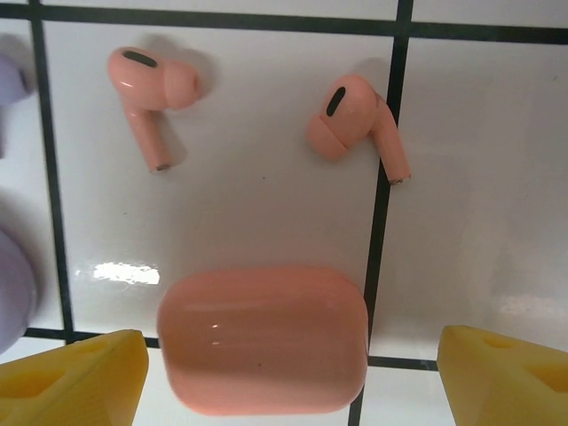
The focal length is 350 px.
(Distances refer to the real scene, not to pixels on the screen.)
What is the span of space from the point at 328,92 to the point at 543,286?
3.45 inches

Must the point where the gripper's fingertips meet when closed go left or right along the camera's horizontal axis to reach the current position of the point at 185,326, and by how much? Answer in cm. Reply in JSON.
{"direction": "left", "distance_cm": 2.9}

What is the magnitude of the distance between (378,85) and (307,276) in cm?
5.7

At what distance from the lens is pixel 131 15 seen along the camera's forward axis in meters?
0.094

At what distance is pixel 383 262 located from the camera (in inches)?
4.22

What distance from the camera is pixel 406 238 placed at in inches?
4.13

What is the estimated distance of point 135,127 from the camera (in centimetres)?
9.7

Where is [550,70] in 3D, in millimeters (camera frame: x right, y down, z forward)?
(71, -39, 92)

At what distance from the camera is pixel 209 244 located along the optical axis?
0.357 feet

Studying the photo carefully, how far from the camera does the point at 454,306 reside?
10.9 cm

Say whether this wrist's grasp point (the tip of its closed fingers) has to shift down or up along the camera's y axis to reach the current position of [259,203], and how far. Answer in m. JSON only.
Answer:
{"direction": "up", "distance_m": 0.038}

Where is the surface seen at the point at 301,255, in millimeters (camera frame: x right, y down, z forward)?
(5, 12, 108)

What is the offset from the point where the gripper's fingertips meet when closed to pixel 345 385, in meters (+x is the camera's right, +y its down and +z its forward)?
(0.015, 0.013, 0.006)

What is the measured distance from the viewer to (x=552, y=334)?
110 millimetres

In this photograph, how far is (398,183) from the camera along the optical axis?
10.0 centimetres

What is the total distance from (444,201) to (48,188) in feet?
0.393

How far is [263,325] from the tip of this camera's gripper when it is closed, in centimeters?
1.0

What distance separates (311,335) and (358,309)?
15 mm

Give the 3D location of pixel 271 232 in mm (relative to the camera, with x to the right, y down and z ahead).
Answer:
(-4, 5, 107)

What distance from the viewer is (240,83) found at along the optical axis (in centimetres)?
9.7

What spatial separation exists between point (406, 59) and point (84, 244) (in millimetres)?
111

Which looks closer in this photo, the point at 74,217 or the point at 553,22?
the point at 553,22

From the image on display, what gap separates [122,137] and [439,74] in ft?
0.299
